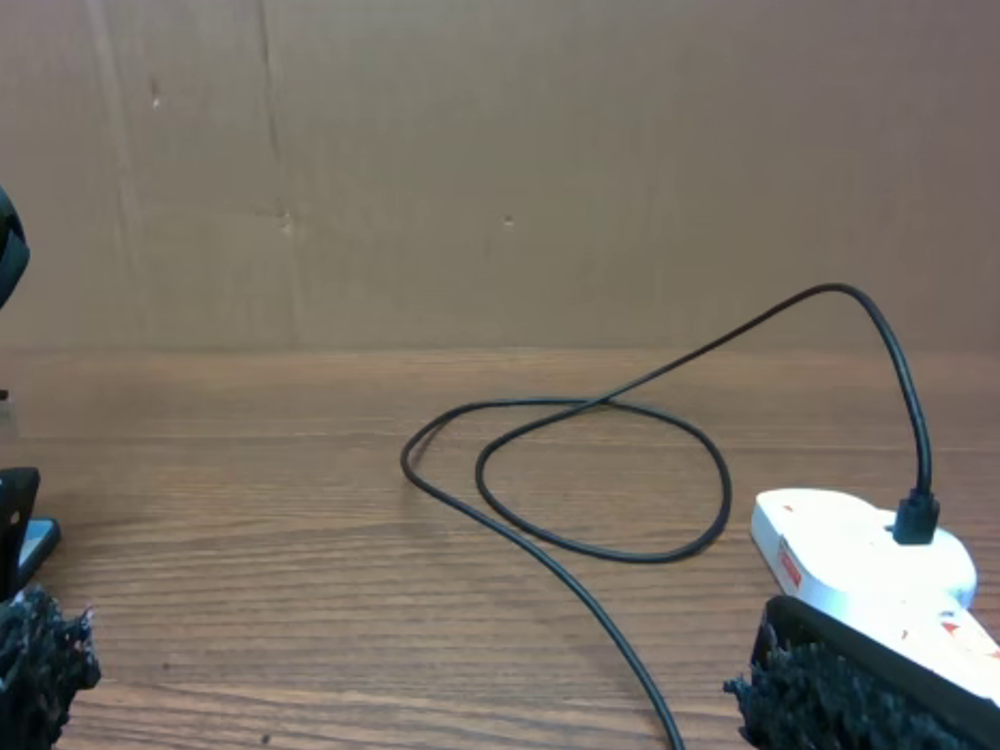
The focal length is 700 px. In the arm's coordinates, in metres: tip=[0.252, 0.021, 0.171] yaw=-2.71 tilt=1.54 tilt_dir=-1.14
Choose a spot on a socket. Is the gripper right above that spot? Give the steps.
Socket: at (855, 553)
Spot straight below the gripper: below the image
Gap right in the image ≈ 0.177 m
Gap up in the image ≈ 0.157 m
Image right, in the arm's axes = (cos(yaw), sin(yaw)) = (cos(-2.71), sin(-2.71)) = (-0.908, -0.418)
Image up, in the arm's axes = (-sin(yaw), cos(yaw)) = (0.418, -0.908)
Move = gap right × image right + gap up × image up = 0.177 × (-0.908, -0.418) + 0.157 × (0.418, -0.908) = (-0.095, -0.217) m
New position = tip + move = (0.252, 0.021) + (-0.095, -0.217) = (0.157, -0.196) m
Length of the move = √((-0.095)² + (-0.217)²) = 0.237 m
Lined up (within 0.02 m)? 0.237 ≥ 0.02, so no
